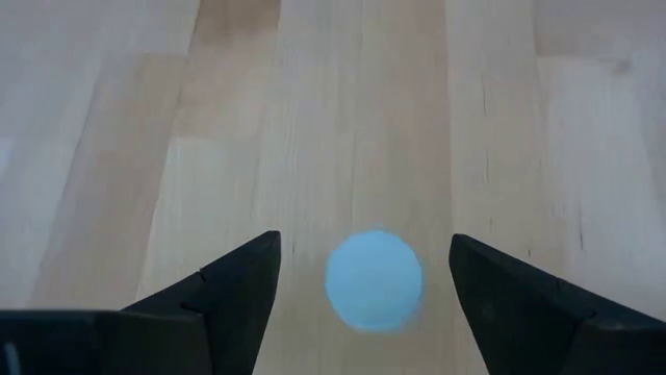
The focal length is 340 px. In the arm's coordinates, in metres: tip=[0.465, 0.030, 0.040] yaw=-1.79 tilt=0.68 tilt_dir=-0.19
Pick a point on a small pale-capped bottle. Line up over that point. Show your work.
Small pale-capped bottle: pixel (373, 281)
Where the gripper would land: (367, 249)
Offset right in the image ≈ 0.000 m
Offset up in the image ≈ -0.011 m
Image right, in the arm's axes = (cos(yaw), sin(yaw)) = (cos(-1.79), sin(-1.79)) = (-0.217, -0.976)
Image up, in the arm's axes = (-sin(yaw), cos(yaw)) = (0.976, -0.217)
Move = offset right × image right + offset up × image up = 0.000 × (-0.217, -0.976) + (-0.011) × (0.976, -0.217) = (-0.011, 0.002) m
Goal = tip + move = (0.465, 0.030) + (-0.011, 0.002) = (0.454, 0.032) m
Length of the move = √((-0.011)² + 0.002²) = 0.011 m
Lined up before the move (within 0.02 m)? 0.011 < 0.02, so yes
